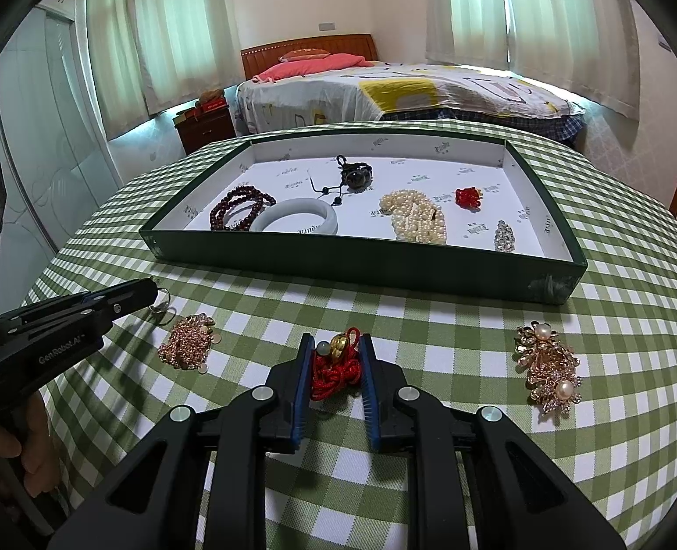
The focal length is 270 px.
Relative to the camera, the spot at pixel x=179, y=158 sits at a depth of 80.8 inches.
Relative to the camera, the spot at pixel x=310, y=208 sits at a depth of 8.8 inches.
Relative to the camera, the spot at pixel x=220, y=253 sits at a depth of 7.0 inches.
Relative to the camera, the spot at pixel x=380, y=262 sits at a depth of 5.6 inches.
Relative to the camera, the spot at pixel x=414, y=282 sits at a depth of 5.8 inches.
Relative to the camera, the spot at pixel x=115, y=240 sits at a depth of 10.6 inches.
